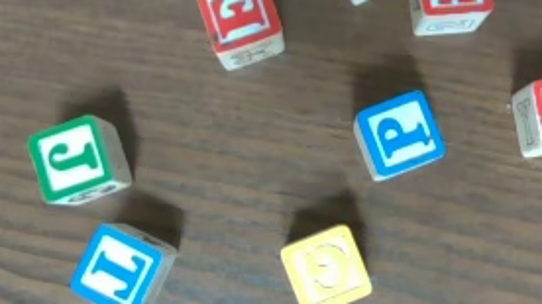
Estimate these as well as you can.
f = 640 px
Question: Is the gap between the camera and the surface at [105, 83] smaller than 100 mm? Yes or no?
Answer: No.

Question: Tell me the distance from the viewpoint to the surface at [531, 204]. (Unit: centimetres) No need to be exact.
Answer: 29 cm.

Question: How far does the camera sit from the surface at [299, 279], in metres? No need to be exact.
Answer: 0.26 m.

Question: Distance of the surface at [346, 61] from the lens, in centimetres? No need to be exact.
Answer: 30 cm.

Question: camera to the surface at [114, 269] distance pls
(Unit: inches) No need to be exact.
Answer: 10 in.

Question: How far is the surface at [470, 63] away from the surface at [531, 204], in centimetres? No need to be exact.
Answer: 7 cm.

